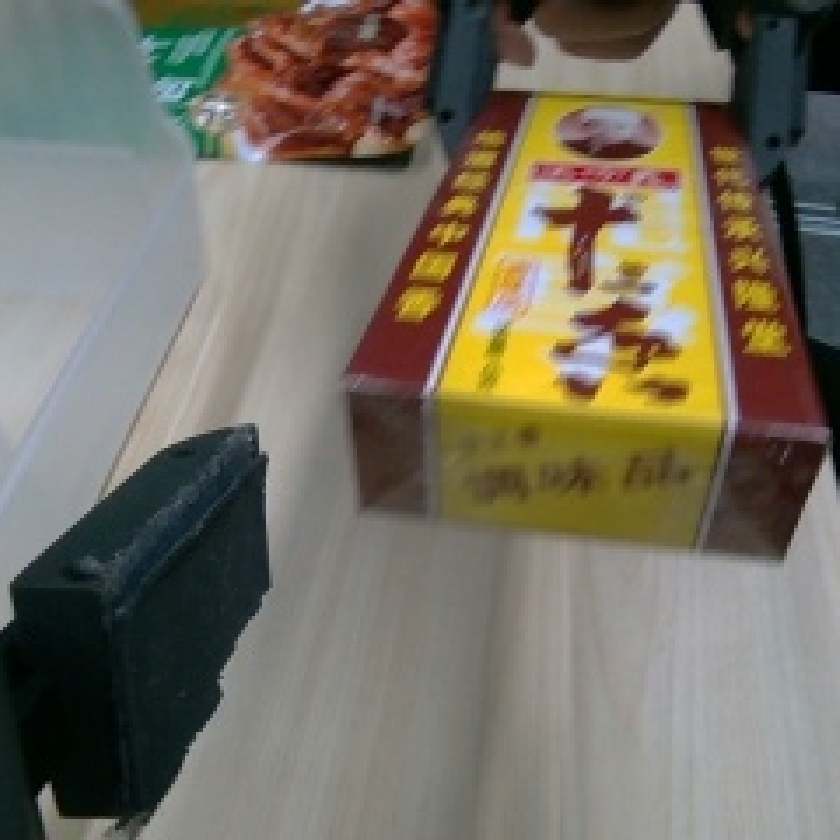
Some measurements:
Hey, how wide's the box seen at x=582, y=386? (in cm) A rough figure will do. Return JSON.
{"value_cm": 6}
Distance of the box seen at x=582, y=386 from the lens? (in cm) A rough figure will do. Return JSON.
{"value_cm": 11}
